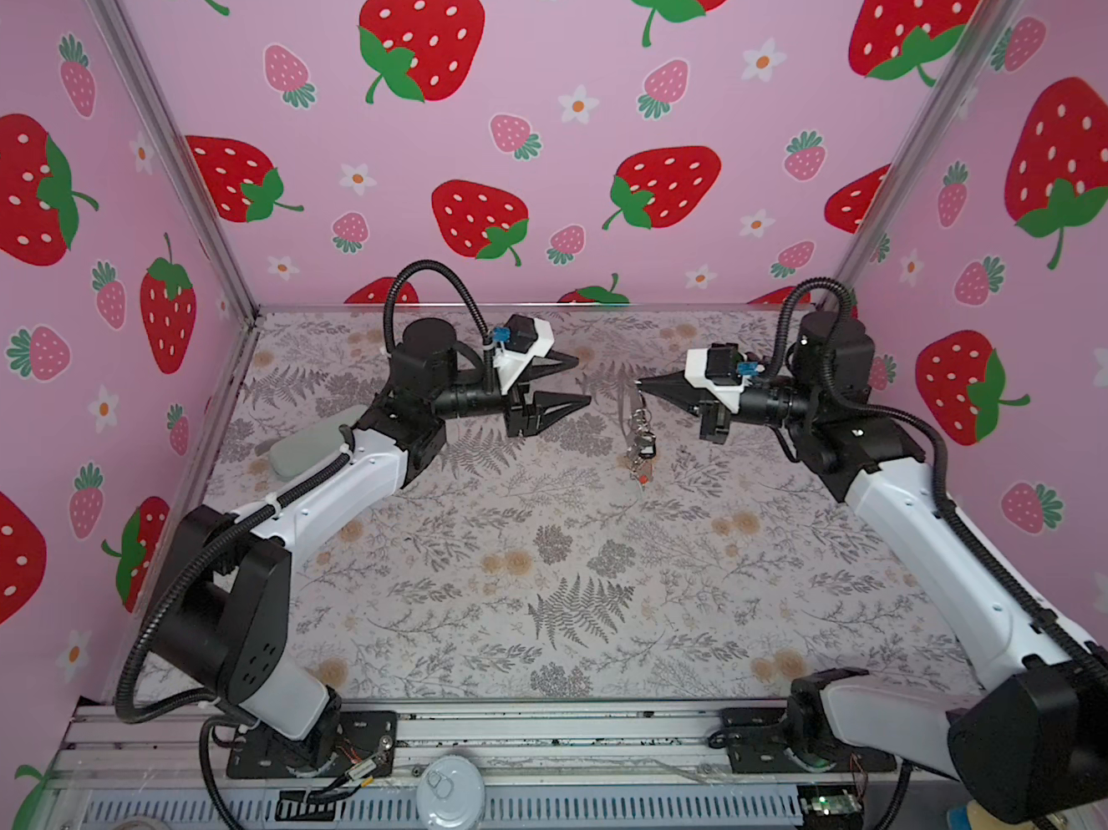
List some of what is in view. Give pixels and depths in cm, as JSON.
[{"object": "aluminium front rail", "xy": [523, 744], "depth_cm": 77.2}, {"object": "white round knob", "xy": [450, 790], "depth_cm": 67.7}]
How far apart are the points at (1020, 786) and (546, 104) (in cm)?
92.7
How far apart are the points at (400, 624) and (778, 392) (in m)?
0.59
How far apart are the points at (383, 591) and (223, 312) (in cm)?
66.0
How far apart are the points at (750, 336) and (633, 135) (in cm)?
46.5
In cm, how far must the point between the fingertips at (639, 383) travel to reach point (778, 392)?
14.5
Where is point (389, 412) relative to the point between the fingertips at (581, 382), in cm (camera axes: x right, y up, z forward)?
-21.8, -3.2, -7.7
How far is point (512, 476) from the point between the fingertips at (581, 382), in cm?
31.7
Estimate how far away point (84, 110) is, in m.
0.80
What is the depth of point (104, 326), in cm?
84.7
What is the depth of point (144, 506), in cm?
93.7
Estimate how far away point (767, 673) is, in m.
0.81
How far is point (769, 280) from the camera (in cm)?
123.6
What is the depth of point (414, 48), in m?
0.89
